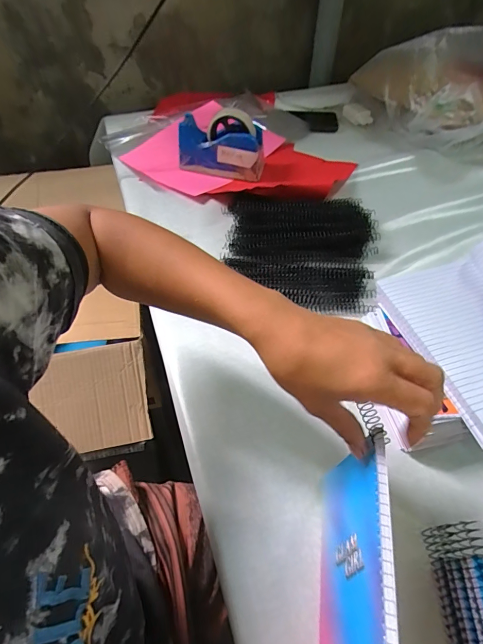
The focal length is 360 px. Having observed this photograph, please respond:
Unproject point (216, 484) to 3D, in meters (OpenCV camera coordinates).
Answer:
(-0.026, 0.166, 0.372)

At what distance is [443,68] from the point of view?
751 mm

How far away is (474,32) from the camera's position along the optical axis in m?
0.736

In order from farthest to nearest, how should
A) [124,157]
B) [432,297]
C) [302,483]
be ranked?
[124,157]
[432,297]
[302,483]

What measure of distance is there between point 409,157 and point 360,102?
0.682 ft

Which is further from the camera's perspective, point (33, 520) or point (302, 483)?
point (302, 483)

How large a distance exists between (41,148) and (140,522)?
93.5cm

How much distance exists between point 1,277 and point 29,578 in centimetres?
16.9

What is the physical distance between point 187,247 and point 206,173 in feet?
1.506

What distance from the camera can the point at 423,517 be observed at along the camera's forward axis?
362 mm

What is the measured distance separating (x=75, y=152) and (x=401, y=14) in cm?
94.4

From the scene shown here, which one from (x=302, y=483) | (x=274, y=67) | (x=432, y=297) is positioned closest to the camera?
(x=302, y=483)

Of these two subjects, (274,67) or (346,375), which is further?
(274,67)

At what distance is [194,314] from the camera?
0.304m

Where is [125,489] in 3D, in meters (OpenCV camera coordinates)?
(-0.144, 0.208, 0.451)

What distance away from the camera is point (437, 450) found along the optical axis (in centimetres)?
39.9

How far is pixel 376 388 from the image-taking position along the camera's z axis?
0.738 feet

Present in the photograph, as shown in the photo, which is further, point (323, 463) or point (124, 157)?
point (124, 157)

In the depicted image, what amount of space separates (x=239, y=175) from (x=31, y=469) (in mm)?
602

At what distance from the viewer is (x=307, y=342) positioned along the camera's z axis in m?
0.240

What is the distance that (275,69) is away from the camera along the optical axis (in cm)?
94.9

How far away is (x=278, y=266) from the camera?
1.789ft

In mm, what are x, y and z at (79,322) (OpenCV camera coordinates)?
(-280, 0, 627)
